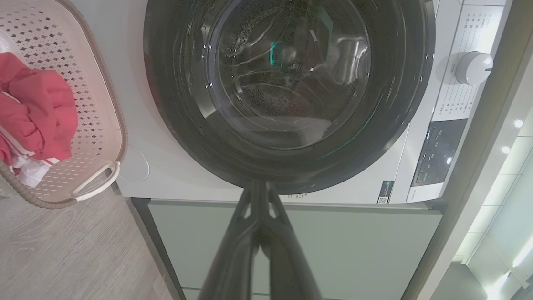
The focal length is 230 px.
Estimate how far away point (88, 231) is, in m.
0.582
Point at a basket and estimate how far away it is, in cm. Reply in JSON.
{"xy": [32, 26], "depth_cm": 37.2}
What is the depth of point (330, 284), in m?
0.790
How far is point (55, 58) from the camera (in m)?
0.416
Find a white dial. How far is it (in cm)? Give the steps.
Position in the image: (473, 69)
Endpoints: (457, 64), (491, 72)
Span in the image = sqrt((491 - 457)**2 + (72 - 64)**2) = 35 px
Actual span ~ 6.1 cm
Distance = focal length * actual span / span in the image = 230 * 6.1 / 35 = 40.1 cm
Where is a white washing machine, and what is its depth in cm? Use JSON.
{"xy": [405, 164], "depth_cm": 51.6}
